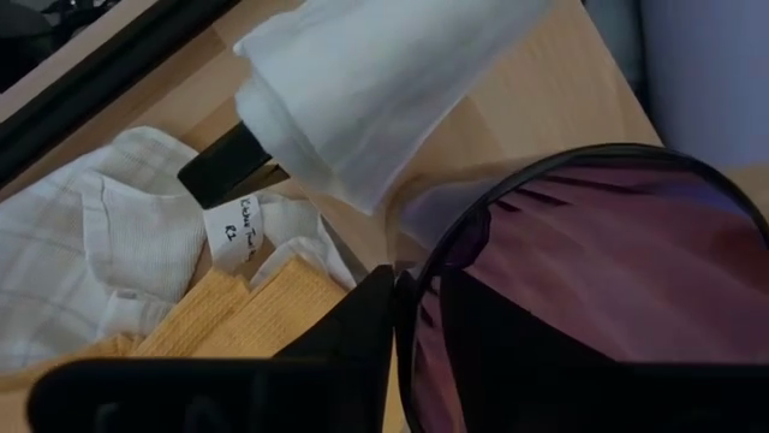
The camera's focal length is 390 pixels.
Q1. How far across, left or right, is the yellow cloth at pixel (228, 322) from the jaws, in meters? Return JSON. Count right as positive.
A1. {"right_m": -0.099}

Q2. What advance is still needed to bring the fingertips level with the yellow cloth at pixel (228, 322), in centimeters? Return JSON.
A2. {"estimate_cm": 8.7}

